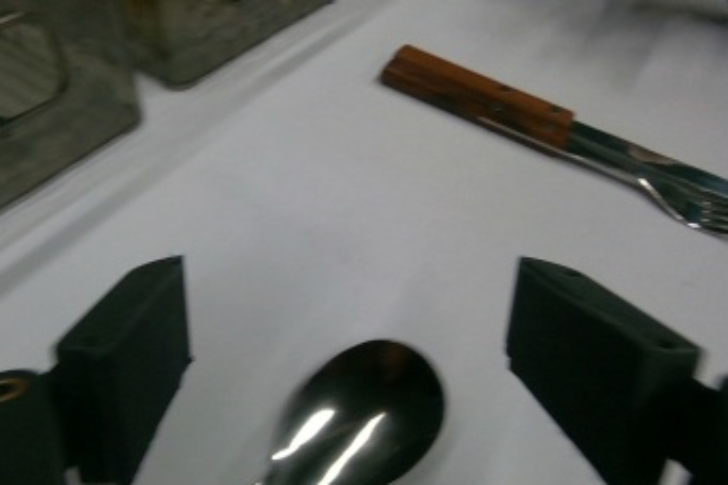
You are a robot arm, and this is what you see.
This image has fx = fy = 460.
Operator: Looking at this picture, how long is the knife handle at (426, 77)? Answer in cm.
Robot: 9.5 centimeters.
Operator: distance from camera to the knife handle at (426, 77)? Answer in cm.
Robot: 24.0 centimeters.
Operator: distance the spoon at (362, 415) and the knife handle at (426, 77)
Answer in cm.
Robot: 18.3 centimeters.
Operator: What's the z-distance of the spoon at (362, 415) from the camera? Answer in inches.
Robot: 5.0 inches.
